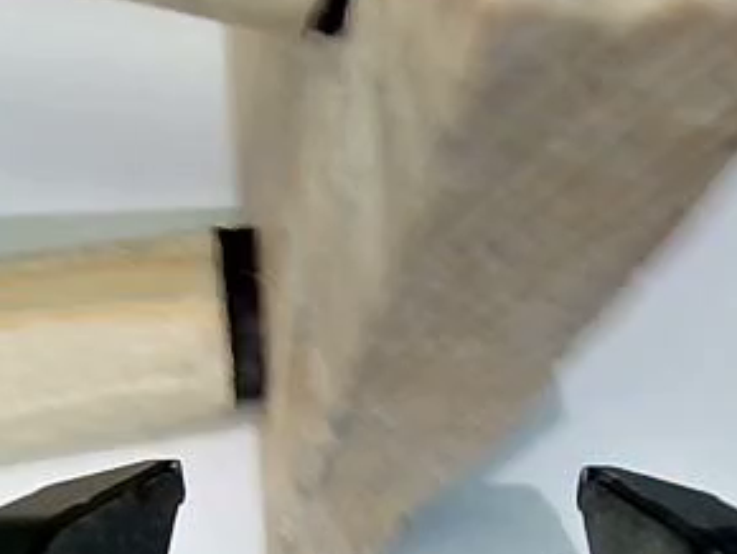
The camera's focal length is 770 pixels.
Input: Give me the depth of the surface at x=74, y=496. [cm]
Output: 7.9 cm
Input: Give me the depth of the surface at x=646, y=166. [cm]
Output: 6.3 cm
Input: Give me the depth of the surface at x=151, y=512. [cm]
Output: 8.9 cm
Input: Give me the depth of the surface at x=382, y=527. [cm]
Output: 13.9 cm
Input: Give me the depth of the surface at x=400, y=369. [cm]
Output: 8.8 cm
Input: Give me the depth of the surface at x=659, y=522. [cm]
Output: 7.2 cm
